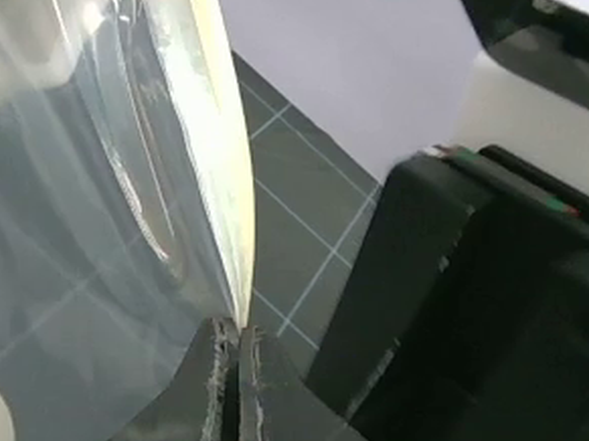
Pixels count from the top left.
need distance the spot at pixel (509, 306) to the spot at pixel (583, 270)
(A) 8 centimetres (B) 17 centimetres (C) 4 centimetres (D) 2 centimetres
(D) 2 centimetres
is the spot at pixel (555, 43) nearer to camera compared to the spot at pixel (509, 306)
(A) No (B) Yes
(B) Yes
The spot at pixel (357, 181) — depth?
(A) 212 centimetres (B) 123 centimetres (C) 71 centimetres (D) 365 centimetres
(C) 71 centimetres
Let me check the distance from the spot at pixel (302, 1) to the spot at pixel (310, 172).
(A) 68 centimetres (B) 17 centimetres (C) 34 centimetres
(B) 17 centimetres
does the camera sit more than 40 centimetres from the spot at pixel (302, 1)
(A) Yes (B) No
(A) Yes
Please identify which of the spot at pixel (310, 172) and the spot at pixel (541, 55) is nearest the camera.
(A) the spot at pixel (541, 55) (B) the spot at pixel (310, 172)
(A) the spot at pixel (541, 55)
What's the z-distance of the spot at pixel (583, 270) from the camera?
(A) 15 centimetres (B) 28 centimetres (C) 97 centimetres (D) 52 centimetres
(A) 15 centimetres
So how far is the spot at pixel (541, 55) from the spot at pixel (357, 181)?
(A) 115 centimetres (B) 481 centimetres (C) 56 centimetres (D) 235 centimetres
(C) 56 centimetres
